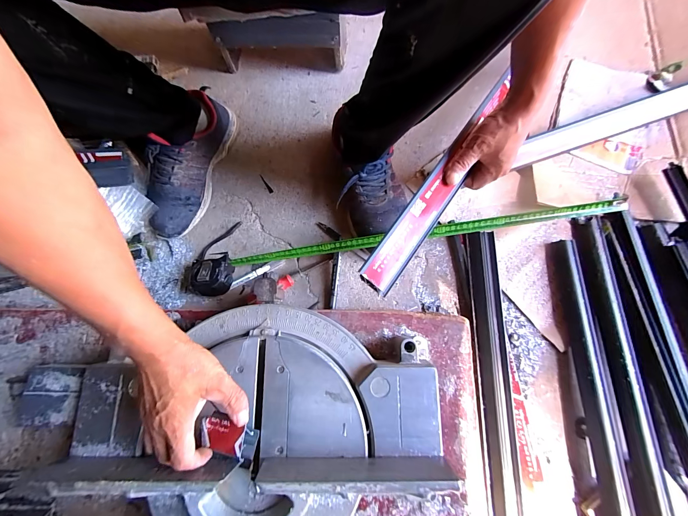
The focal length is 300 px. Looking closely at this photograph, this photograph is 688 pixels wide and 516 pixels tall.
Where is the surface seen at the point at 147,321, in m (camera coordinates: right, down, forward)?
(-0.195, 0.063, 0.297)

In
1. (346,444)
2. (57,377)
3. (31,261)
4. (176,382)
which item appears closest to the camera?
(31,261)

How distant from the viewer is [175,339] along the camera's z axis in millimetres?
318

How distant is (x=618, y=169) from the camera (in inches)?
22.59

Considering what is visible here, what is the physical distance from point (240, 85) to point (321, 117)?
0.199m

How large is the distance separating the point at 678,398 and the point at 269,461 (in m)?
0.612

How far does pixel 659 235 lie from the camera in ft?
1.726

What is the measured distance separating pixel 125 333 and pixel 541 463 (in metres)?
0.591

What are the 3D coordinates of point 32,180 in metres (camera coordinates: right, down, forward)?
(-0.228, -0.057, 0.220)

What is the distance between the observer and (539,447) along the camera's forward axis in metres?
0.462

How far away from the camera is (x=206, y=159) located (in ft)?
1.844

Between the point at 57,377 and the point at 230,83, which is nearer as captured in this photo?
the point at 57,377

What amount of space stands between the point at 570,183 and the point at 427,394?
1.606ft

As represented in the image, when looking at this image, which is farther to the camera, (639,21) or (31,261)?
(639,21)

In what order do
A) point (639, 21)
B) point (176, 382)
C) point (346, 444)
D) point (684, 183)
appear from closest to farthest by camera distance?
point (176, 382) → point (346, 444) → point (684, 183) → point (639, 21)

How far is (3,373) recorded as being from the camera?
18.77 inches

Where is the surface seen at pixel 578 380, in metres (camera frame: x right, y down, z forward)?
(0.370, 0.193, 0.474)

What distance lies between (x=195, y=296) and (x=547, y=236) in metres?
0.651

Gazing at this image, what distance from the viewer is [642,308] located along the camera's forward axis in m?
0.494

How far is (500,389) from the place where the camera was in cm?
46.9

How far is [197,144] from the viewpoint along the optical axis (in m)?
0.528

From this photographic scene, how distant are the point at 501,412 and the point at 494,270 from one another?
221 mm

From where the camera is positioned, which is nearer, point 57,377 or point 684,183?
point 57,377
